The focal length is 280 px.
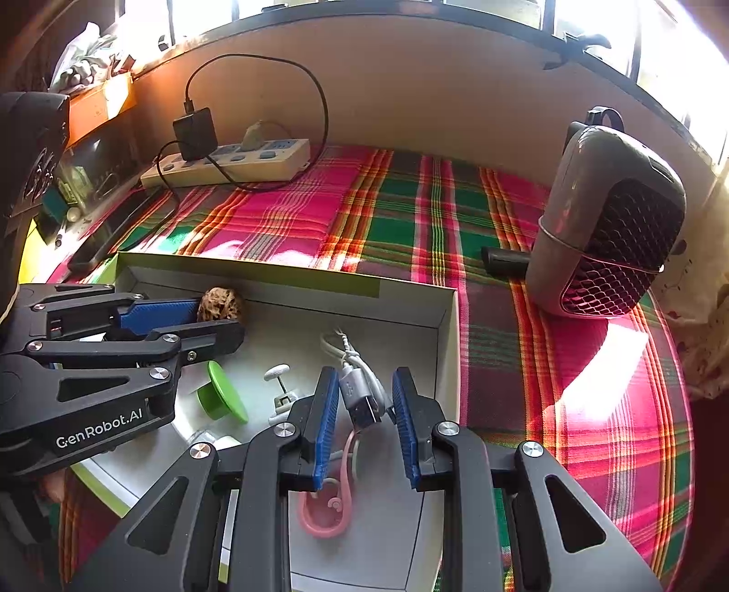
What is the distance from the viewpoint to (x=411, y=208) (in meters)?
0.241

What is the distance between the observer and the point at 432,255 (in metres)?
0.202

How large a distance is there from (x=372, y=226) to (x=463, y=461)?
0.632ft

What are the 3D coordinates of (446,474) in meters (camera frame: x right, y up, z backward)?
(0.023, -0.045, -0.063)

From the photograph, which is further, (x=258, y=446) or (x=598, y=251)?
(x=598, y=251)

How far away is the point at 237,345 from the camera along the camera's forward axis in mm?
138

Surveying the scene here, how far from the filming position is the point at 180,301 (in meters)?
0.135

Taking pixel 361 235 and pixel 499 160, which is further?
pixel 499 160

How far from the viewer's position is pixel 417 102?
10.94 inches

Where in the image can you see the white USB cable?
(360, 387)

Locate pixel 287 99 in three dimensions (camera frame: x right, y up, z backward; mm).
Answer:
(-104, 285, -302)

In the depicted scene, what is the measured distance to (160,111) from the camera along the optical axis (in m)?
0.311

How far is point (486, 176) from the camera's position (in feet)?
0.981

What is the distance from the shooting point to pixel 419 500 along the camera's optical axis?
101 millimetres

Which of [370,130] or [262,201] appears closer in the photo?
[262,201]

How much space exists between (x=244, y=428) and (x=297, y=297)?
7.6cm

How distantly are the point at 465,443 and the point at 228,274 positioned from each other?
0.479 feet

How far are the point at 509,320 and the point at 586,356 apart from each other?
0.067 m
